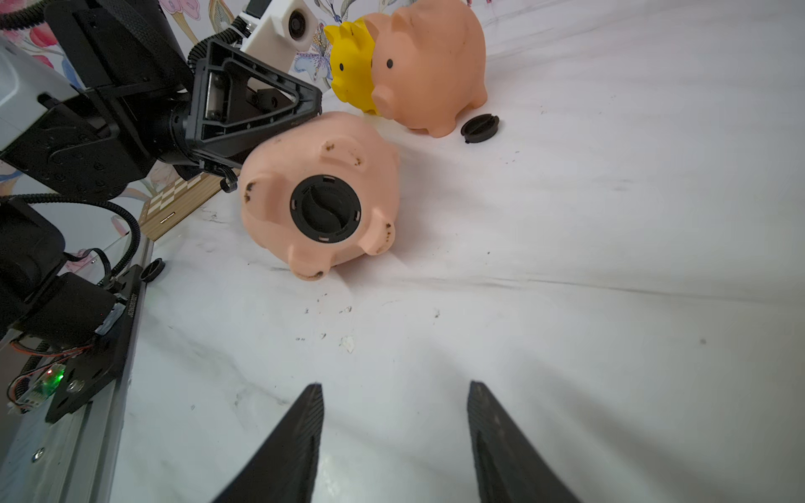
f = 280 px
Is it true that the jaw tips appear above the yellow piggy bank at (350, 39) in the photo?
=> no
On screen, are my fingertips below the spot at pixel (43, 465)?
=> no
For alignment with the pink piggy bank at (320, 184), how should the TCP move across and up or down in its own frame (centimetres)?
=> left by 4.5cm and up by 4.1cm
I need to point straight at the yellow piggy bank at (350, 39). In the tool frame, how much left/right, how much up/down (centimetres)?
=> left by 5.3cm and up by 13.8cm
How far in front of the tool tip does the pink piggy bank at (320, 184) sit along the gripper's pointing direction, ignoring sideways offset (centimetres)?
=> 10.1cm
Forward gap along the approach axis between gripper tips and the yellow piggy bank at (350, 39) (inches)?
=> 13.1in
